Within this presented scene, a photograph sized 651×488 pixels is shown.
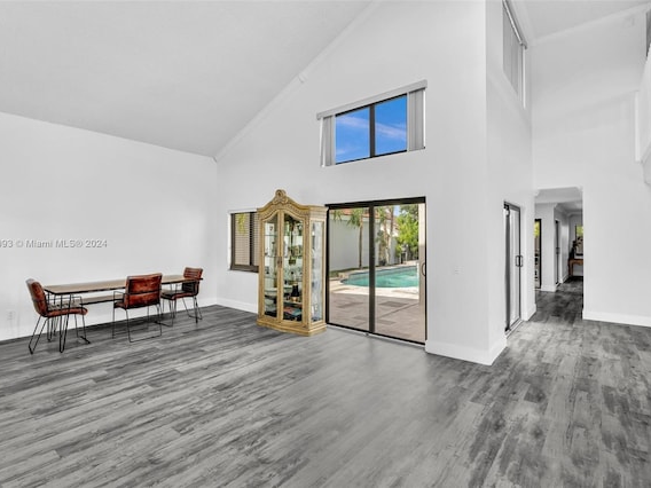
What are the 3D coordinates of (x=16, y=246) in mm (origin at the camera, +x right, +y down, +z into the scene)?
(-4382, 41, 4922)

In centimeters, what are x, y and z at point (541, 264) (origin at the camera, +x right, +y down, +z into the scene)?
(558, 52, 890)

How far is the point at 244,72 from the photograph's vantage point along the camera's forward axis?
533 cm

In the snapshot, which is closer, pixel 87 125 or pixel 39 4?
pixel 39 4

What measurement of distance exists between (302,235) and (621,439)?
13.2 feet

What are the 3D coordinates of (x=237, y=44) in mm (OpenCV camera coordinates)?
(-1214, -2772, 4798)

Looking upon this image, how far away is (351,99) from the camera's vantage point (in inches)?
203

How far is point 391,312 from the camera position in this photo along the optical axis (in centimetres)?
527

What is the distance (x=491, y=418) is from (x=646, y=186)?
5.31m

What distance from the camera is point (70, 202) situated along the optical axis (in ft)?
17.7

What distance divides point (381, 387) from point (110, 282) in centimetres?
457

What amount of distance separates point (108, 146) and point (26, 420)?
449 centimetres

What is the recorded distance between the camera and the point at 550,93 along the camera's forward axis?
6.27 m

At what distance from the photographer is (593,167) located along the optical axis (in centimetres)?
593

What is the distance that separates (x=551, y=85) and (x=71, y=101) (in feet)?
25.8

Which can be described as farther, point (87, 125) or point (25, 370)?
point (87, 125)

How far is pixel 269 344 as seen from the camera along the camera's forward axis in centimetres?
463

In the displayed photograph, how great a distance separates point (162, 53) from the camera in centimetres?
451

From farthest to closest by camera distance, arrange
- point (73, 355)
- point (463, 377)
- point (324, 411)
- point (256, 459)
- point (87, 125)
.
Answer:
1. point (87, 125)
2. point (73, 355)
3. point (463, 377)
4. point (324, 411)
5. point (256, 459)

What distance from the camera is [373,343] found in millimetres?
4615

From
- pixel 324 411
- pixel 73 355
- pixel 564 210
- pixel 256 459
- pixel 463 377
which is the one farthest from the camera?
pixel 564 210

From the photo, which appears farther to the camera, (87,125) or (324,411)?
(87,125)

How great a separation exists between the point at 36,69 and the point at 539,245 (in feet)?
34.8
